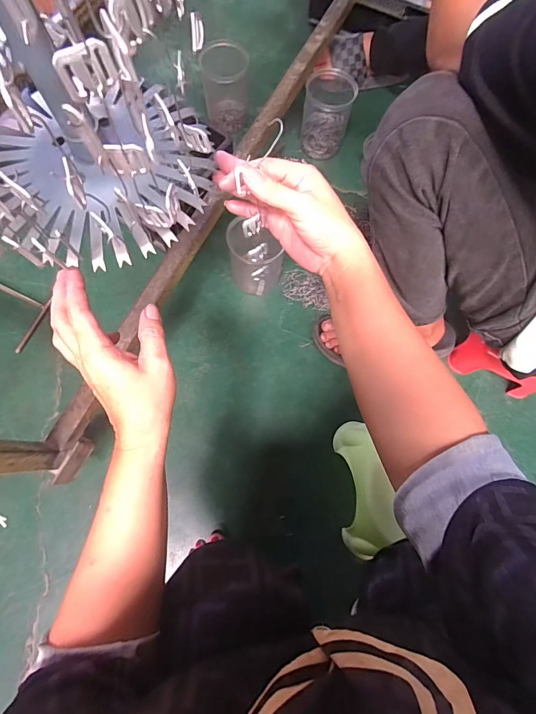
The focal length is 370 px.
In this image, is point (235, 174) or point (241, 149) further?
point (241, 149)

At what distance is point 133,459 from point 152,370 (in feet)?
0.234

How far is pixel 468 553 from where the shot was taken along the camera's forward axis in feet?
0.741

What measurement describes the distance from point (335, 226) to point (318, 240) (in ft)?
0.058

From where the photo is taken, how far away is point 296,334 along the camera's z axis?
74.6 centimetres

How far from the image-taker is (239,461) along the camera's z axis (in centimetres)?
67.9

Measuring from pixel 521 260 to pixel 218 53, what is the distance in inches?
28.64

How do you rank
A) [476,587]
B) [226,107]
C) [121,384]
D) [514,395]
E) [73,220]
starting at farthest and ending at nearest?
1. [226,107]
2. [514,395]
3. [73,220]
4. [121,384]
5. [476,587]

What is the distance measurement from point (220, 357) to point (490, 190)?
1.676ft

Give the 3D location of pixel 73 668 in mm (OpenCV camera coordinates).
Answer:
(-128, 205, 242)

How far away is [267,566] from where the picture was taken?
33.0 cm

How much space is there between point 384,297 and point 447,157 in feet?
0.559

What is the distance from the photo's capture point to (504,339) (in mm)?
545

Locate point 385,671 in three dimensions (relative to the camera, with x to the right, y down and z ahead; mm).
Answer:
(64, 172, 201)

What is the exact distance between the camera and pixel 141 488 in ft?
0.944

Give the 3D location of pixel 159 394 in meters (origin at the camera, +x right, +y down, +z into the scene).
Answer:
(-0.085, 0.029, 0.288)

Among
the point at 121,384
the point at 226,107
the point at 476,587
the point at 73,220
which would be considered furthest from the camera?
the point at 226,107

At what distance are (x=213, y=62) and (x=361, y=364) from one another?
0.796 m

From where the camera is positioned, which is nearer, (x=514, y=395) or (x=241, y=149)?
(x=241, y=149)

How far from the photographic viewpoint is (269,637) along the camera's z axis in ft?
0.974

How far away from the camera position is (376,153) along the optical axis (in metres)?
0.392

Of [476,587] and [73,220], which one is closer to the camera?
[476,587]

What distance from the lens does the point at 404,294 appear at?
0.551 meters
